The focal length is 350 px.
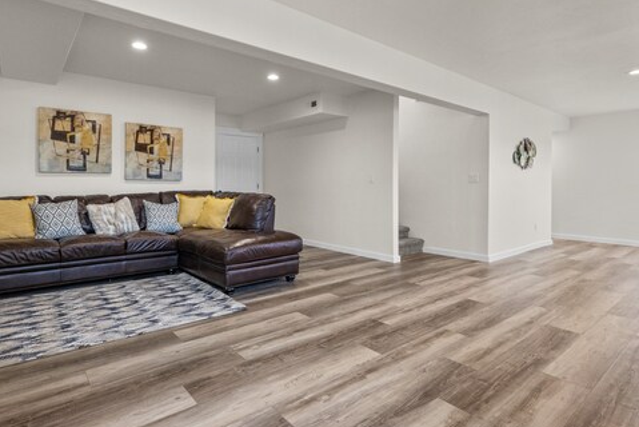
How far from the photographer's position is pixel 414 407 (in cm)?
180

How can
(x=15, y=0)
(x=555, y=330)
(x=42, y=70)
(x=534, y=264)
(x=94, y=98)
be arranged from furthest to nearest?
(x=534, y=264), (x=94, y=98), (x=42, y=70), (x=555, y=330), (x=15, y=0)

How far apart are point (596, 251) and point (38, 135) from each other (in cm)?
849

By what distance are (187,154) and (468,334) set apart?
4.37m

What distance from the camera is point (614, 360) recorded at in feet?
7.78

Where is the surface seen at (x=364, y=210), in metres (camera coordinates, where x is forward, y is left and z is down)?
(5.30, -0.66, -0.08)

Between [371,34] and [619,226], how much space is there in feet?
21.9

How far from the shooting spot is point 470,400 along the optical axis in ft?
6.15

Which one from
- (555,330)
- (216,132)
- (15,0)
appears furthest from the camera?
(216,132)

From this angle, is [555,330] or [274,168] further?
[274,168]

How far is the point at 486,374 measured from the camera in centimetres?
214

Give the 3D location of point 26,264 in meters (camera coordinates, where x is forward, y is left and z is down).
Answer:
(3.11, 2.76, 0.47)

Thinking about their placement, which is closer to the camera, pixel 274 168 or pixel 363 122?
pixel 363 122

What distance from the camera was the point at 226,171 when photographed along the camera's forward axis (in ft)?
21.8

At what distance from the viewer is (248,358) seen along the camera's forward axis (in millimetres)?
2201

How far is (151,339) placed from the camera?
2.42m

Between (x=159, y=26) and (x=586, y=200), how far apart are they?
827 cm

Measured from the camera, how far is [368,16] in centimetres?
273

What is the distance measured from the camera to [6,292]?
310 centimetres

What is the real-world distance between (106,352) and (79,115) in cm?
334

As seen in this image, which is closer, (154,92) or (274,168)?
(154,92)

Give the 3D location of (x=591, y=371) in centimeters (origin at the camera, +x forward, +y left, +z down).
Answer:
(223, -158, 91)

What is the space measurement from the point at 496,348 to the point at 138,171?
4582 mm
